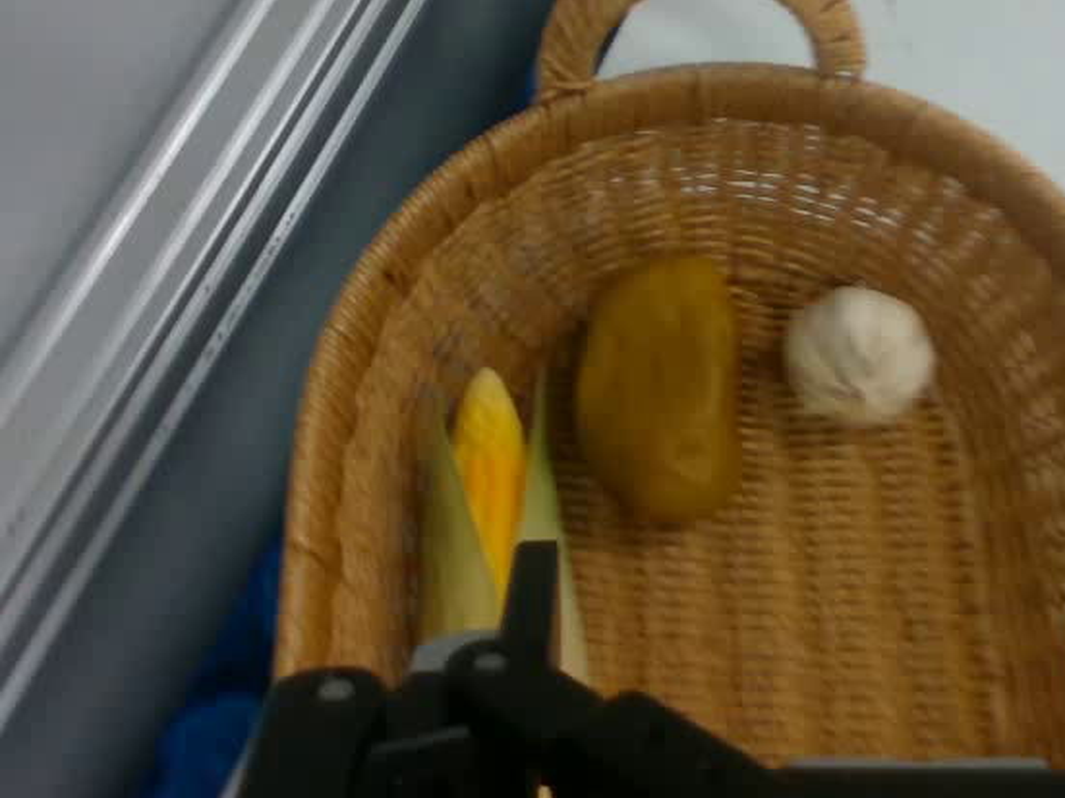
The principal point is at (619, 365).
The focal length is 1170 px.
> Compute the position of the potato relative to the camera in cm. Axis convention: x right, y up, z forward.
1.3, -0.7, 37.1
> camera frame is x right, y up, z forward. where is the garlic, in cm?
7.7, 0.4, 37.7
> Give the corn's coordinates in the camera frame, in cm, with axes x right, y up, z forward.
-4.1, -3.9, 37.5
